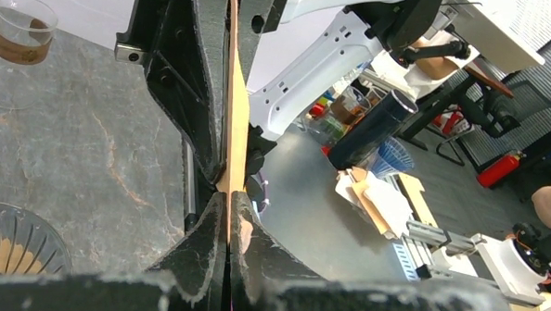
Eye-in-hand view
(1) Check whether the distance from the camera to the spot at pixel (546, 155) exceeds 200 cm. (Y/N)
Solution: Y
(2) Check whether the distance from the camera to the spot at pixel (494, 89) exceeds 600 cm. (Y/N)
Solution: N
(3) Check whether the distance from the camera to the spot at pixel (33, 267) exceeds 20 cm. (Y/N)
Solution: Y
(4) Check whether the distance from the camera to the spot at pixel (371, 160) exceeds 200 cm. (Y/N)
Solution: N
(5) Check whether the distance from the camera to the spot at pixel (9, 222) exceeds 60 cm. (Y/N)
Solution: N
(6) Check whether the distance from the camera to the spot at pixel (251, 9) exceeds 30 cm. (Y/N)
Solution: N
